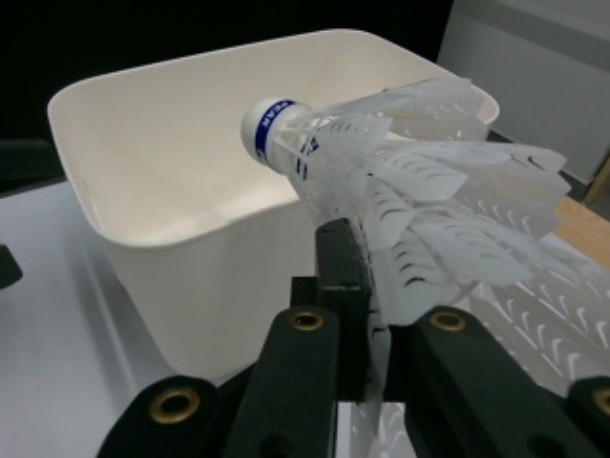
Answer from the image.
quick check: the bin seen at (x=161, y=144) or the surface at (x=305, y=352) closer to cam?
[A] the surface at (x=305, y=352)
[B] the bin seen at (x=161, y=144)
A
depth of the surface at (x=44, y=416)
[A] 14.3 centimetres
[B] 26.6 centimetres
B
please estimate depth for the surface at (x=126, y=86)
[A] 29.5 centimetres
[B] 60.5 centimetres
A
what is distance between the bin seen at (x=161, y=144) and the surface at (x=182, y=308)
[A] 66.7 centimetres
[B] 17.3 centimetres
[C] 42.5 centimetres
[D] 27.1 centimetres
B
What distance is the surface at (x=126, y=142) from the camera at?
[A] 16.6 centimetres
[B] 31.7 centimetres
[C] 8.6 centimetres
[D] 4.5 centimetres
B
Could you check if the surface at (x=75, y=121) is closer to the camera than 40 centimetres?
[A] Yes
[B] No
A
